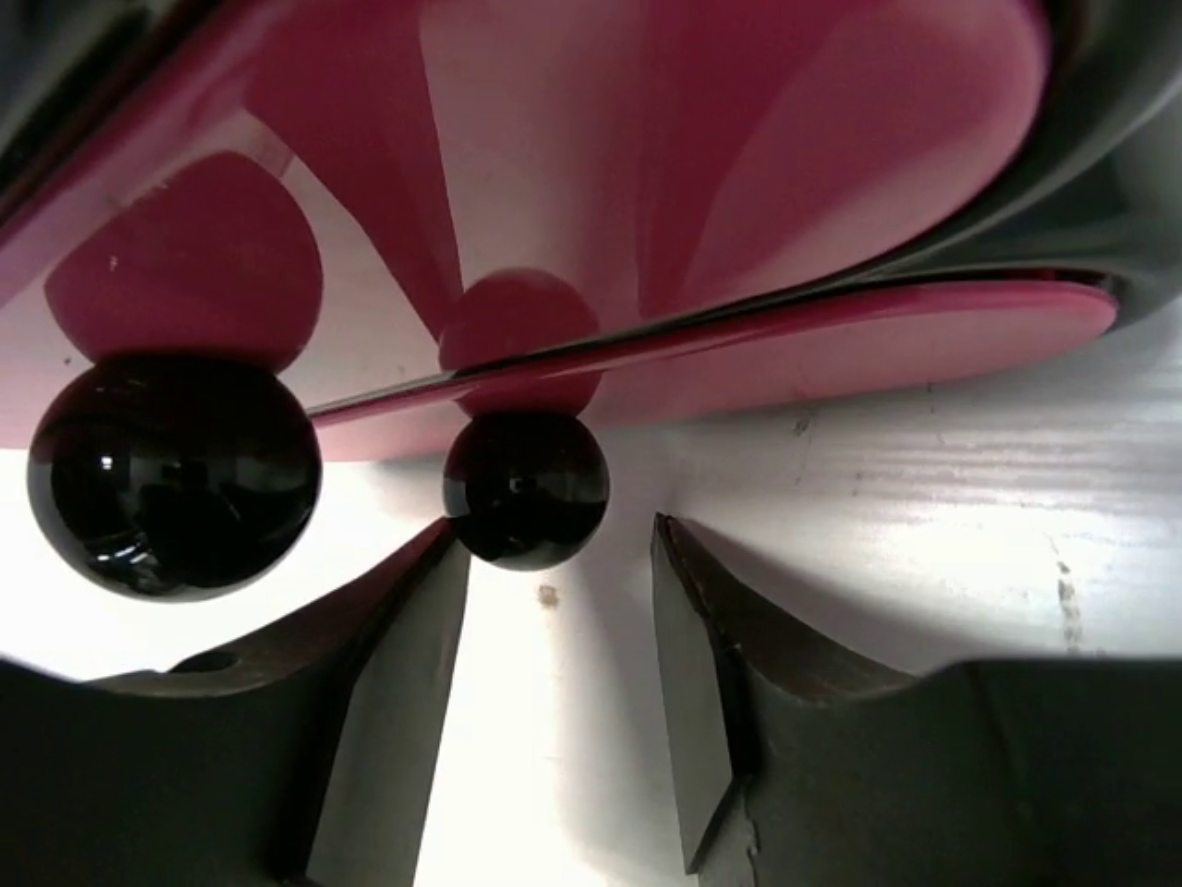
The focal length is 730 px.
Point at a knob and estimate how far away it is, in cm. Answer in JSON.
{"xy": [174, 466], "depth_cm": 8.1}
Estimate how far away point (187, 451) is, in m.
0.082
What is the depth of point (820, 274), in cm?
7.5
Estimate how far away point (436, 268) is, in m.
0.073
